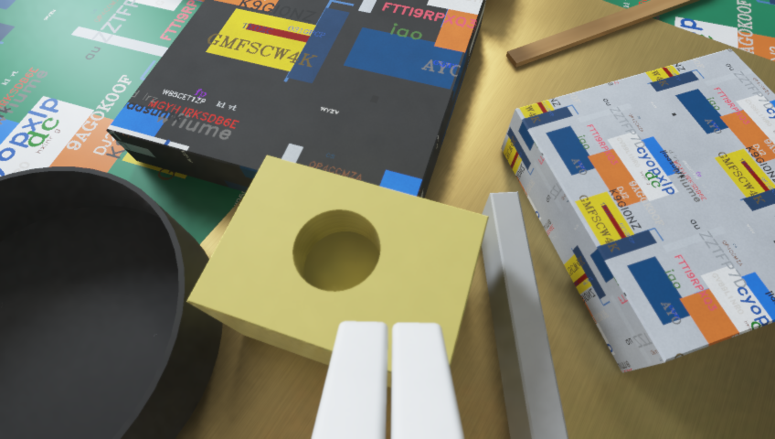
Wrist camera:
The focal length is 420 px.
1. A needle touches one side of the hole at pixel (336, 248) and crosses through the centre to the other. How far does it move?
3.1 cm
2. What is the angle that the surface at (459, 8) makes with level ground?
0 degrees
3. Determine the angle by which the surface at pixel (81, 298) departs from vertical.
90 degrees
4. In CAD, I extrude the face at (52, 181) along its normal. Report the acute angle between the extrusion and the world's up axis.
90 degrees
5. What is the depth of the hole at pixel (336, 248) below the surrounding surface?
1.9 cm
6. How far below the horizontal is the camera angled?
64 degrees
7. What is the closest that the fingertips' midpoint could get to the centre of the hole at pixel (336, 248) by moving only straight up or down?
4.3 cm
